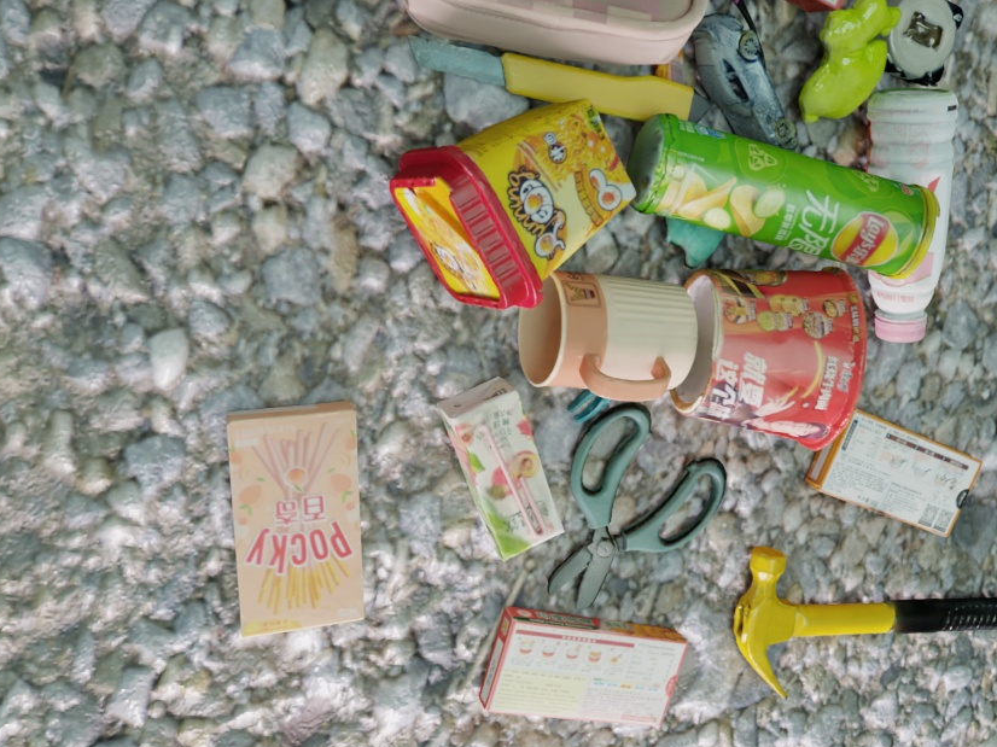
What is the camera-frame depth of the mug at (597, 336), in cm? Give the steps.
Edge pixels: (517, 336), (698, 336)
True span parallel to the image plane ≈ 12.7 cm
Apparent span = 698 - 517 = 181 px
Focal length ≈ 1110 px
Distance from the camera = focal length * true span / apparent span = 1110 * 12.7 / 181 = 77.9 cm
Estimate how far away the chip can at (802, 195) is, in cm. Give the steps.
Edge pixels: (628, 157), (930, 244)
True span parallel to the image plane ≈ 22.3 cm
Apparent span = sqrt((930 - 628)^2 + (244 - 157)^2) = 314 px
Distance from the camera = focal length * true span / apparent span = 1110 * 22.3 / 314 = 78.8 cm
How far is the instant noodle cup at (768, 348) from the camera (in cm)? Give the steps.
Edge pixels: (669, 392), (860, 390)
True span parallel to the image plane ≈ 14.0 cm
Apparent span = sqrt((860 - 669)^2 + (392 - 390)^2) = 191 px
Distance from the camera = focal length * true span / apparent span = 1110 * 14.0 / 191 = 81.4 cm
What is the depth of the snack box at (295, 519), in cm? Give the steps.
Edge pixels: (289, 407), (303, 629)
True span parallel to the image plane ≈ 15.2 cm
Apparent span = sqrt((303 - 289)^2 + (629 - 407)^2) = 222 px
Distance from the camera = focal length * true span / apparent span = 1110 * 15.2 / 222 = 76.0 cm
